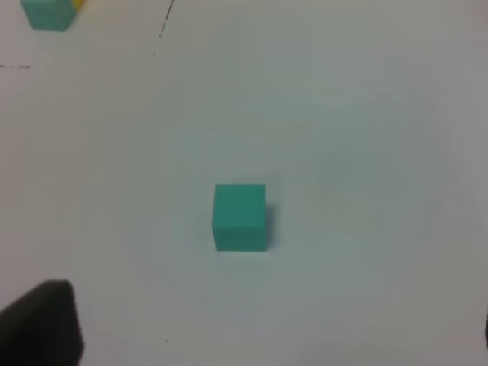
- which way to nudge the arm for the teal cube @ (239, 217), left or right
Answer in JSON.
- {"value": "left"}
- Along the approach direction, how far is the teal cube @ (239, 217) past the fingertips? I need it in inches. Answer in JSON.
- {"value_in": 9.3}
